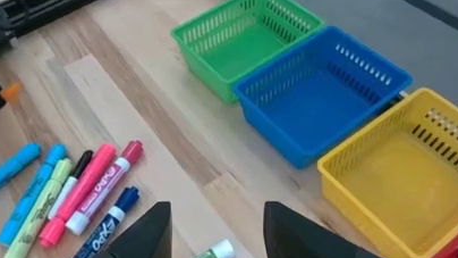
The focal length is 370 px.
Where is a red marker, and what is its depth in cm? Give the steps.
Pixel: (104, 156)
Endpoints: (43, 246), (110, 146)
Apparent size = sqrt((110 - 43)^2 + (246 - 146)^2) = 120 px
Real size: about 12.5 cm
Depth = focal length * real size / apparent size = 370 * 12.5 / 120 = 38.5 cm
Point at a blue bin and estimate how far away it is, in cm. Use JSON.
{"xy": [319, 91], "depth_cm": 44.4}
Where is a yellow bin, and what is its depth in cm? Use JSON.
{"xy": [416, 173], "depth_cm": 37.6}
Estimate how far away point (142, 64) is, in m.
0.50
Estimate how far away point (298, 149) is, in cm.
34.6
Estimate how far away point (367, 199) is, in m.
0.37
